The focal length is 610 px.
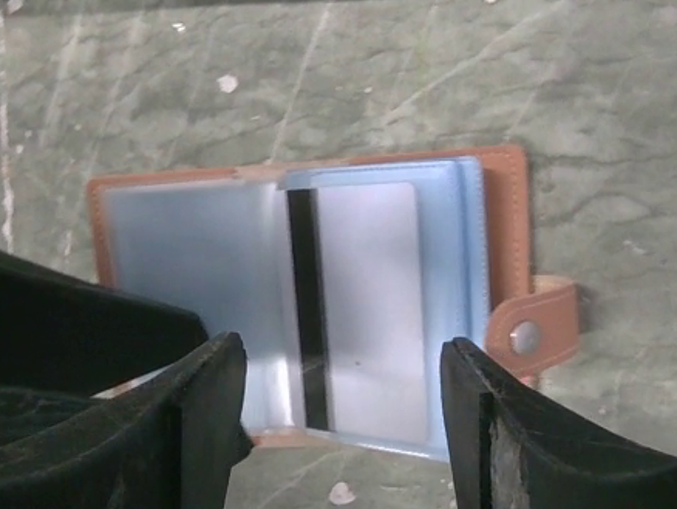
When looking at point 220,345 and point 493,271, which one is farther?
point 493,271

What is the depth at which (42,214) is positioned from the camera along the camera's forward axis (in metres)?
0.274

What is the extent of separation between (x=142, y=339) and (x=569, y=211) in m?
0.146

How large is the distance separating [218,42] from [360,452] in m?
0.160

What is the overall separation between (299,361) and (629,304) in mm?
110

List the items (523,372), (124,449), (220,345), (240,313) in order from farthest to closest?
(240,313)
(523,372)
(220,345)
(124,449)

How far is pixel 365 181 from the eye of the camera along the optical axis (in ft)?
0.634

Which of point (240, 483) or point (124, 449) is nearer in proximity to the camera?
point (124, 449)

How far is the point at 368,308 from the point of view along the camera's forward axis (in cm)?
19.8

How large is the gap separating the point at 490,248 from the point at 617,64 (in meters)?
0.065

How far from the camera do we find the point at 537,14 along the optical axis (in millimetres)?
181

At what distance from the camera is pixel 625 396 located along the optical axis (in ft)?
0.601

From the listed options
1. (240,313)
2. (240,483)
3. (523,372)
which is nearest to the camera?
(523,372)

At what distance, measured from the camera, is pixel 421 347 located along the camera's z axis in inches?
7.60

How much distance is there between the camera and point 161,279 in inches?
8.79

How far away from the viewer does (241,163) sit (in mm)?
229

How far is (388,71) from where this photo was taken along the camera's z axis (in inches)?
7.96

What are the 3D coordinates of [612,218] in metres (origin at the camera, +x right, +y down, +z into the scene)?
(0.083, -0.011, 0.179)

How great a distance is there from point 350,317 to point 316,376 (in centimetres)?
2.6

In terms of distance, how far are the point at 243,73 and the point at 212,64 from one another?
14 millimetres

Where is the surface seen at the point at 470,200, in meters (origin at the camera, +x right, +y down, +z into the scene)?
(0.040, -0.016, 0.182)

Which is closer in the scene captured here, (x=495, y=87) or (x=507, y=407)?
(x=507, y=407)

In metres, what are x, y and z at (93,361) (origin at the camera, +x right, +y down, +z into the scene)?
(-0.082, 0.036, 0.205)
